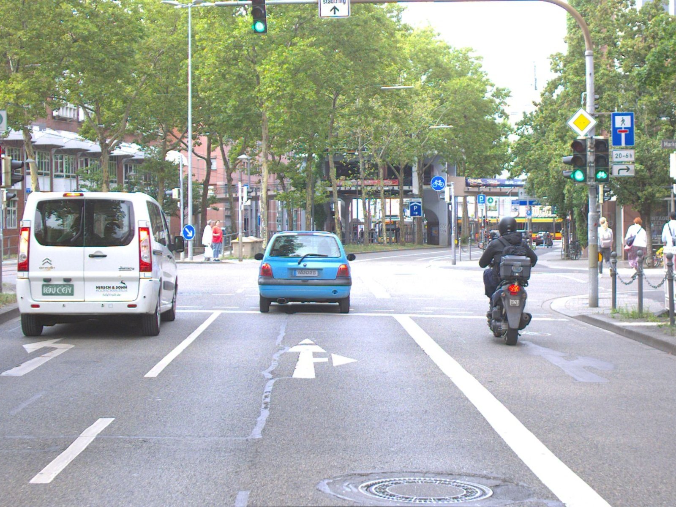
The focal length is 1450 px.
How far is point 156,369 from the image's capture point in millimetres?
15085

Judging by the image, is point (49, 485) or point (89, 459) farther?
point (89, 459)

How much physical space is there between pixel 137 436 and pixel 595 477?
340 centimetres

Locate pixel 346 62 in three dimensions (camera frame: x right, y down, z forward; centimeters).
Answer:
(41, -882, 6714)

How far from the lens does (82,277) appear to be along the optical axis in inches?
742

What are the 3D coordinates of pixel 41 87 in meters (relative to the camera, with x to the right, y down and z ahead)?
(-13.59, -7.56, 66.53)

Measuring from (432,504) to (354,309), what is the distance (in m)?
17.6

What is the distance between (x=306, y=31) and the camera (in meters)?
67.9

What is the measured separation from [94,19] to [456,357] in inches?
2118

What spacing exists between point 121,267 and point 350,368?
459cm

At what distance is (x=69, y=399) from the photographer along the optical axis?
12583 millimetres

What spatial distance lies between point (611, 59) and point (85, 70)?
95.6ft

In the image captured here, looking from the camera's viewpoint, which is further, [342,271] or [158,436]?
[342,271]

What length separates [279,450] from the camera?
32.5 feet

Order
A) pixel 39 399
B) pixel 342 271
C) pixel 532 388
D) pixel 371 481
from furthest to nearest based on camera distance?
pixel 342 271 > pixel 532 388 > pixel 39 399 > pixel 371 481

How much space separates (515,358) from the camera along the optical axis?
665 inches

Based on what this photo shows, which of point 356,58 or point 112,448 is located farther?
point 356,58

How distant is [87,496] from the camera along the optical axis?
818cm

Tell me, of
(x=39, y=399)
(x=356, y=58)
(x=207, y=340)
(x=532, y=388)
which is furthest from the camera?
(x=356, y=58)

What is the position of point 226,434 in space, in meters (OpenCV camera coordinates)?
(-0.82, 1.31, 10.57)

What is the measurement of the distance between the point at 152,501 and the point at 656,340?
40.4 ft

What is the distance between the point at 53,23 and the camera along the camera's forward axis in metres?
68.2

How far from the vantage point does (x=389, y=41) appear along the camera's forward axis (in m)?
70.1
